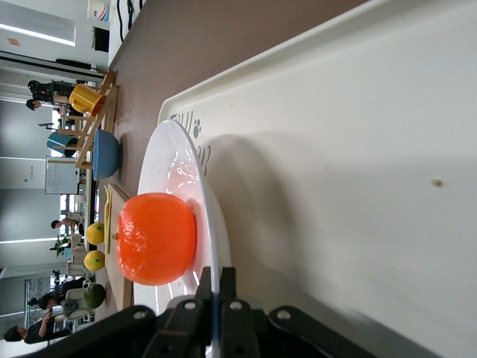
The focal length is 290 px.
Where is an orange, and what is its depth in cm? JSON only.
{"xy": [156, 239], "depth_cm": 19.2}
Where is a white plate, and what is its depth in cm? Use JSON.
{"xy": [171, 171], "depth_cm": 25.0}
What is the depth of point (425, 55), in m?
0.100
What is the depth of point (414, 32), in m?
0.105
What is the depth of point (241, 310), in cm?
11.4
